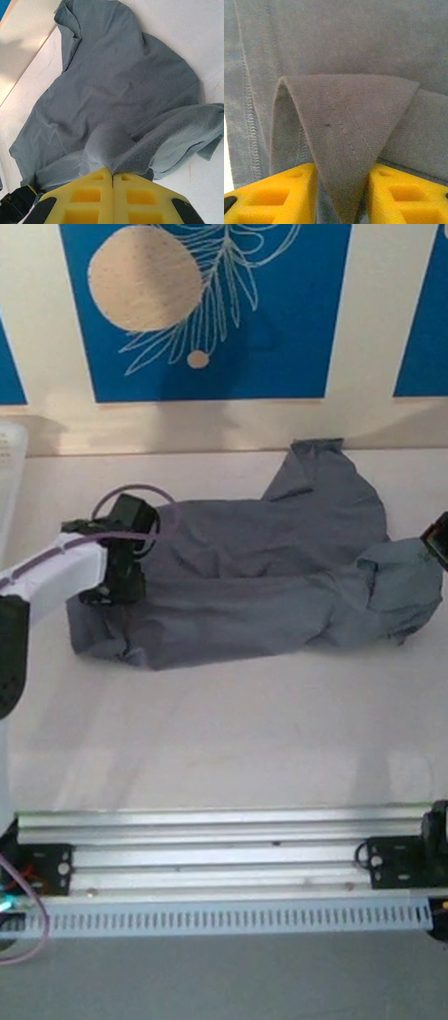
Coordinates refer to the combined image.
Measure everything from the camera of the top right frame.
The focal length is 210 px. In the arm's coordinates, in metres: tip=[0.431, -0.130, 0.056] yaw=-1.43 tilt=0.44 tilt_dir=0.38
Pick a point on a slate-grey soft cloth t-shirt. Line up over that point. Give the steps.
Slate-grey soft cloth t-shirt: at (380, 31)
Spot straight below the gripper: (341, 173)
Offset right in the image ≈ 0.020 m
Offset up in the image ≈ 0.071 m
Image right, in the arm's axes = (cos(yaw), sin(yaw)) = (cos(-1.43), sin(-1.43)) = (0.140, -0.990)
Image up, in the arm's axes = (-sin(yaw), cos(yaw)) = (0.990, 0.140)
Move = offset right × image right + offset up × image up = 0.020 × (0.140, -0.990) + 0.071 × (0.990, 0.140) = (0.073, -0.010) m
New position = tip + move = (0.431, -0.130) + (0.073, -0.010) = (0.504, -0.140) m
Length of the move = √(0.073² + (-0.010)²) = 0.074 m
Lined up before the move (within 0.02 m)? 0.074 ≥ 0.02, so no
